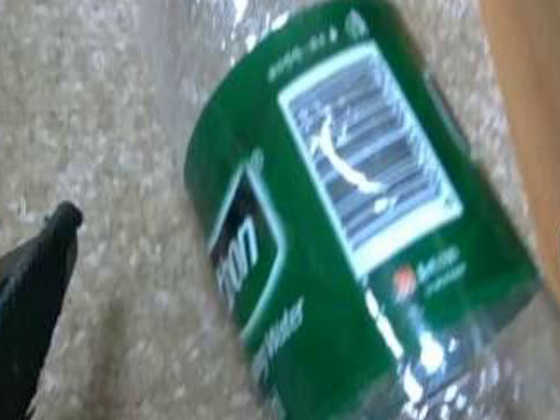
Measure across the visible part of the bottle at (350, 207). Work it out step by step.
Physical size ~ 5.3 cm
Endpoints: (211, 257), (473, 164)
Size in pixels = sqrt((473 - 211)**2 + (257 - 164)**2) = 278 px
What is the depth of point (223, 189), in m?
0.110
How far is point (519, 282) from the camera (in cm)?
9.8
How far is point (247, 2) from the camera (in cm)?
11.4
